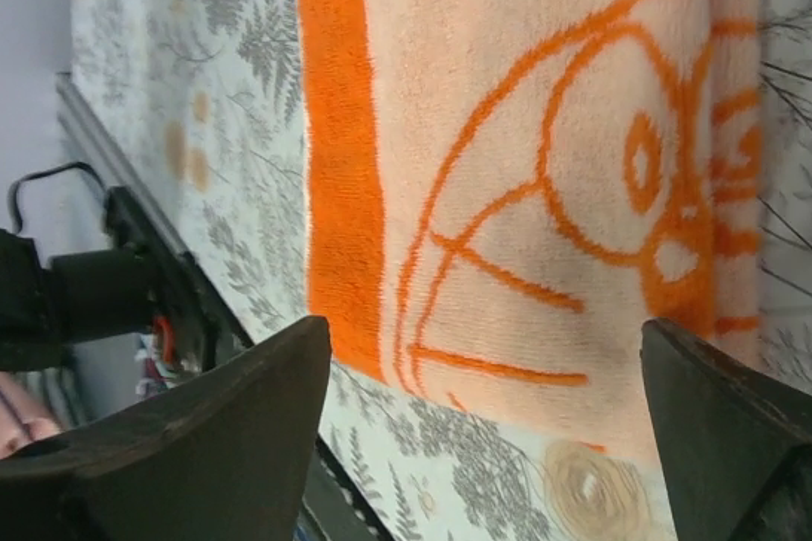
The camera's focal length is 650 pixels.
required lateral move for the orange towel at x=531, y=18: Right.
end effector advance needed to reach the orange towel at x=531, y=18: 7.7 centimeters.
